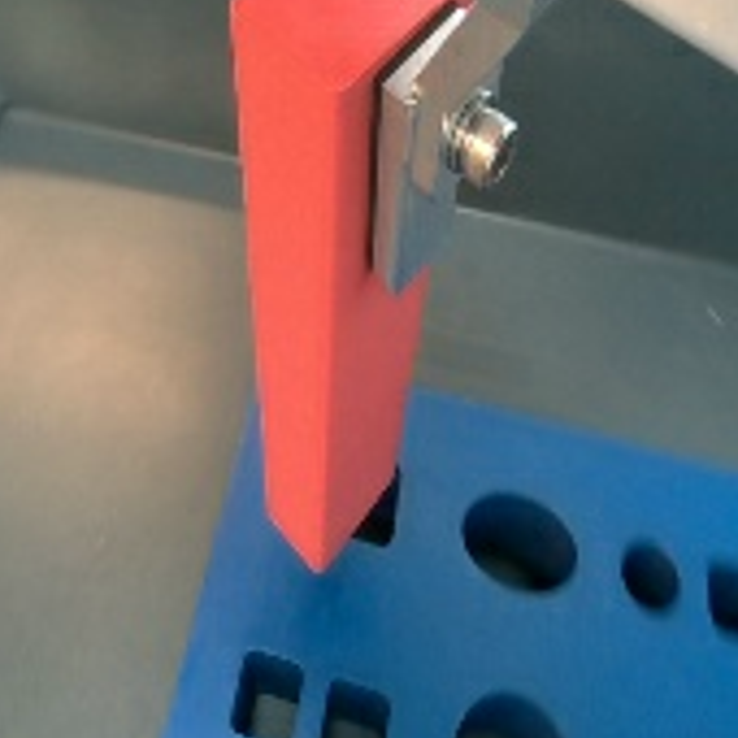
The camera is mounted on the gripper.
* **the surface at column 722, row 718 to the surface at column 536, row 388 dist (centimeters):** 14.9
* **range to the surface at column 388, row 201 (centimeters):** 12.5
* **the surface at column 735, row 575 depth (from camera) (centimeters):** 28.7
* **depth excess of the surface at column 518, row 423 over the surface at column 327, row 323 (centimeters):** 16.3
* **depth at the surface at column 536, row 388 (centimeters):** 37.3
